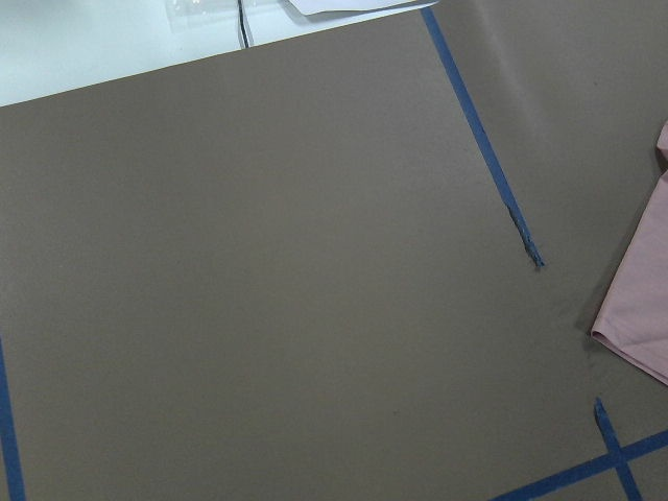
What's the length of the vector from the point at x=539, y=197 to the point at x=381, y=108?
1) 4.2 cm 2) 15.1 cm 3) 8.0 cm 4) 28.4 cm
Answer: 2
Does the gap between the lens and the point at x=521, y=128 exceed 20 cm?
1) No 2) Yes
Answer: 2
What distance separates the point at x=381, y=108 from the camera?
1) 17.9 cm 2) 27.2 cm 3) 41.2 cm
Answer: 3
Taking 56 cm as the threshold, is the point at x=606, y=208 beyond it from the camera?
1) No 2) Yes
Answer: 1
